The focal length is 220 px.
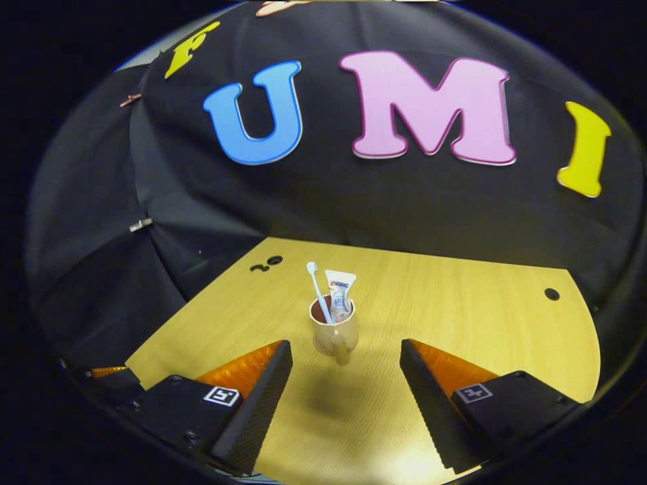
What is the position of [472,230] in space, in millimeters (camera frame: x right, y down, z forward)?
(378, -38, 461)

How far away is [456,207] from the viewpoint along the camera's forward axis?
17.42 inches

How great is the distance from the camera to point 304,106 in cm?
40.7

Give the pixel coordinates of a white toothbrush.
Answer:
(316, 286)

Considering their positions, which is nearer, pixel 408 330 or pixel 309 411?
pixel 309 411

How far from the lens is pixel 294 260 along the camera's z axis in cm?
70.0

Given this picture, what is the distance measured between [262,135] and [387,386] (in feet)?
2.251

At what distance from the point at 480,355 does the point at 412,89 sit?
0.611 metres

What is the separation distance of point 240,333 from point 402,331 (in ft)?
1.205

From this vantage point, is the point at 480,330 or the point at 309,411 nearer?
the point at 309,411

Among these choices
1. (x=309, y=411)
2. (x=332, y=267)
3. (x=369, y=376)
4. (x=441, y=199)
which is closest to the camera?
(x=309, y=411)

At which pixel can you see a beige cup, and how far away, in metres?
(333, 333), 0.314 metres

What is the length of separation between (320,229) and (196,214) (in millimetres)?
523

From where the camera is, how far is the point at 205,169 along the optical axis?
2.058 feet

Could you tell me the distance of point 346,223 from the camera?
612 mm

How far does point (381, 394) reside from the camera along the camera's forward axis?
0.880 ft

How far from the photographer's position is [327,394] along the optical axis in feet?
0.945

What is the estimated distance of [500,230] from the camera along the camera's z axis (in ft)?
1.363

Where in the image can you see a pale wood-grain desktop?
(463, 316)

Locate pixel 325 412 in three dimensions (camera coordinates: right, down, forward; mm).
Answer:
(-6, 319, 253)
